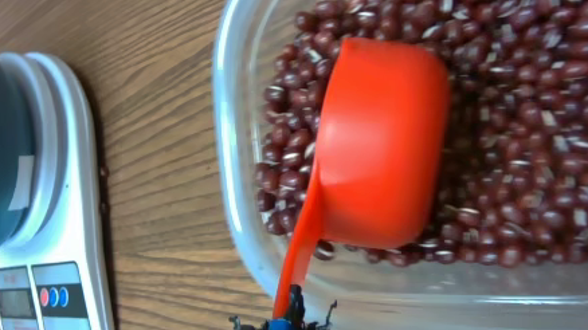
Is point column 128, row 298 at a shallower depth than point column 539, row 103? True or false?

false

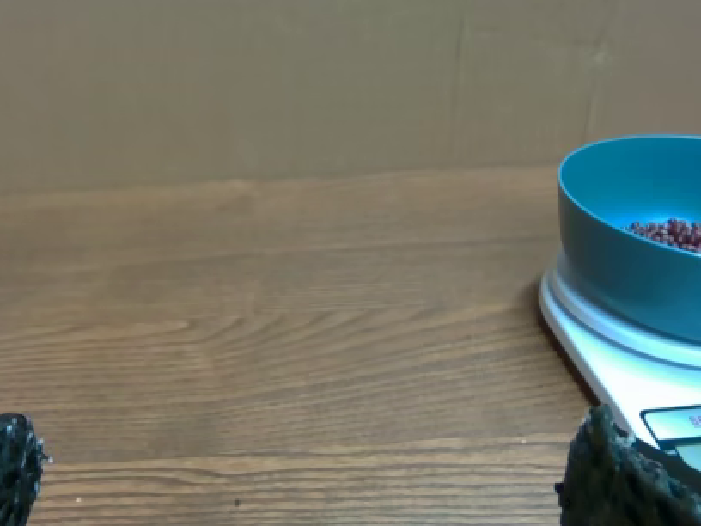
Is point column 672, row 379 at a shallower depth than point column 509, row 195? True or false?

true

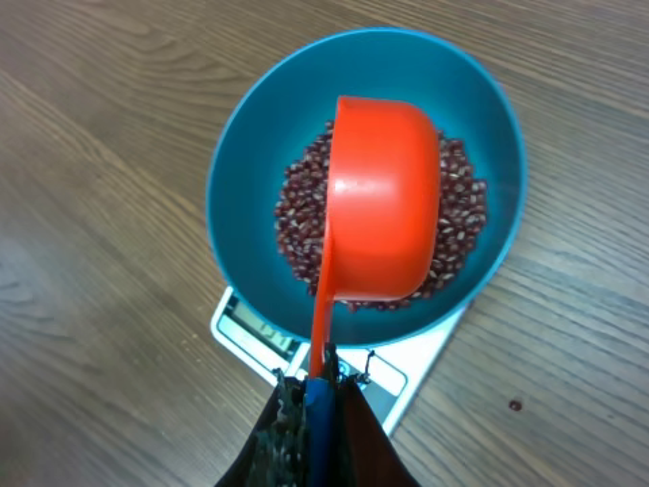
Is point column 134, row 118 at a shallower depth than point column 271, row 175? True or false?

false

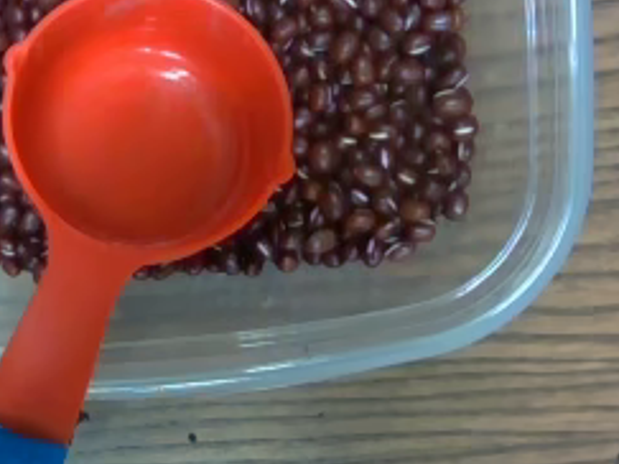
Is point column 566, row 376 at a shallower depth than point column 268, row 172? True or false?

false

